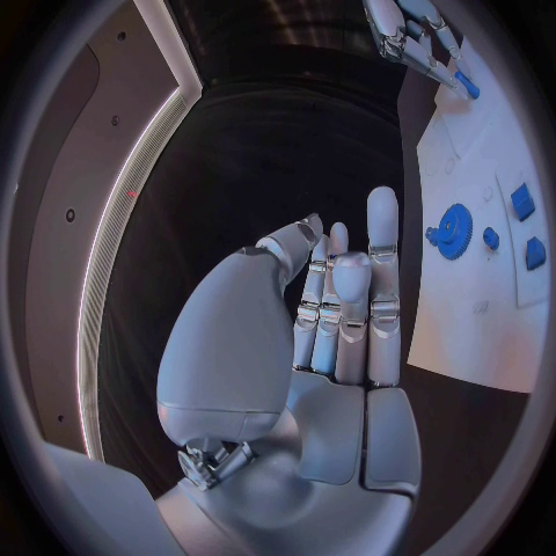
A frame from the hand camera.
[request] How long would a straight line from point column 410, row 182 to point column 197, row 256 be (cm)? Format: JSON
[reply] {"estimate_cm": 78.5}
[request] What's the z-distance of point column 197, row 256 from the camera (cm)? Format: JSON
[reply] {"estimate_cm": 66.1}
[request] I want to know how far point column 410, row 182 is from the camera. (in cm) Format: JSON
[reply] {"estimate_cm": 25.8}
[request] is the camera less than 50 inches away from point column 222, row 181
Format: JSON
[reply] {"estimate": true}
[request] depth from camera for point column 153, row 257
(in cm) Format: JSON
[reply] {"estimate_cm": 73.1}
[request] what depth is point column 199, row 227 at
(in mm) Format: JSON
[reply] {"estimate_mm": 685}
